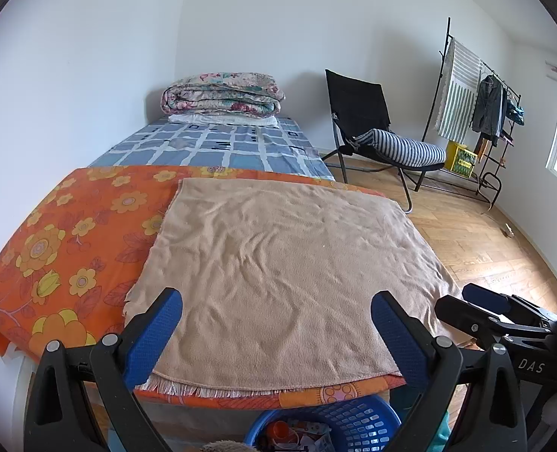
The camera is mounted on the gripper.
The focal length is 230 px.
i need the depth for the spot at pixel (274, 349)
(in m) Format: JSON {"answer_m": 0.283}
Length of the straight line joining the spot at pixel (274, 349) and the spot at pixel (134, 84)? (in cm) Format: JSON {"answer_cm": 139.6}
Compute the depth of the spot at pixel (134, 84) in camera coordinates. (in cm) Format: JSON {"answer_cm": 92.6}
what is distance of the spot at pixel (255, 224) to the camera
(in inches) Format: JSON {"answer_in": 19.0}
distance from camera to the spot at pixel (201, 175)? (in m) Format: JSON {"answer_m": 0.658}
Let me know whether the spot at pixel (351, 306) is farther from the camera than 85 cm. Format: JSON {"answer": false}
